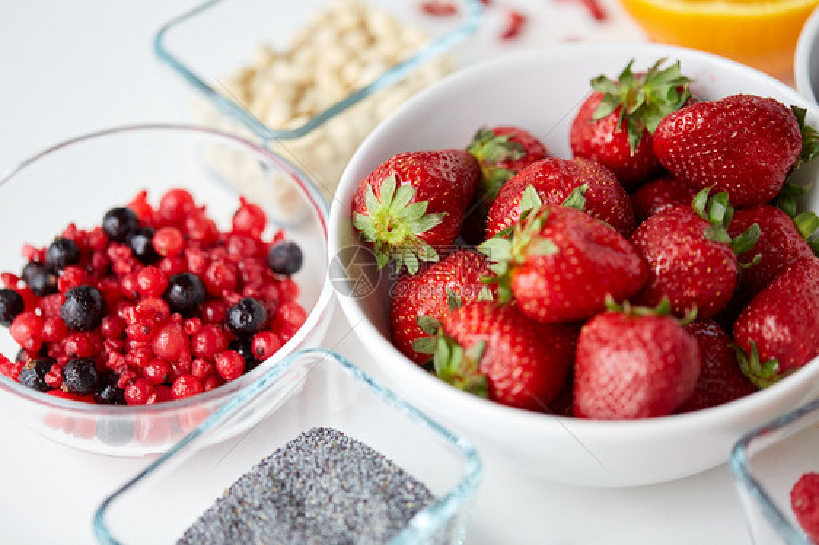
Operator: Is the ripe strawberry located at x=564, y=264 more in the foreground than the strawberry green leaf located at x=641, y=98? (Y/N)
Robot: Y
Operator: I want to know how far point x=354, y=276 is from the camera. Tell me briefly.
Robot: From the lens, point x=354, y=276 is about 0.416 metres away.
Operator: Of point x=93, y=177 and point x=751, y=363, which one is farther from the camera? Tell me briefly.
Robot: Of the pair point x=751, y=363 and point x=93, y=177, the one farther out is point x=93, y=177.
